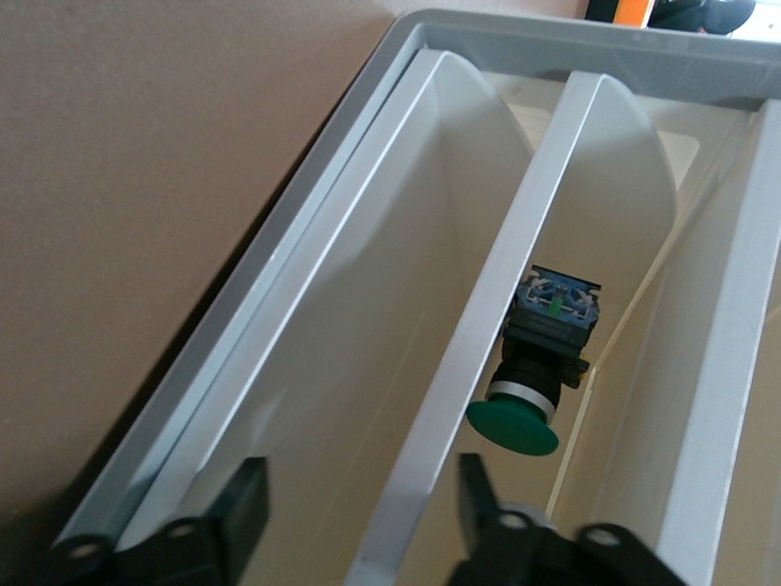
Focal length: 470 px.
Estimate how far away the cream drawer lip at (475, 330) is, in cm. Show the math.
True span ≈ 1.2 cm
Edge pixels: (458, 323), (495, 339)
Span in the image = √((495 − 458)² + (339 − 323)²) = 40 px
Distance = focal length × true span / span in the image = 470 × 1.2 / 40 = 14.1 cm
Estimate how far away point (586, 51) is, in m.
0.179
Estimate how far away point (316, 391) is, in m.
0.193
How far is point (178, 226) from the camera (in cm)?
13.8
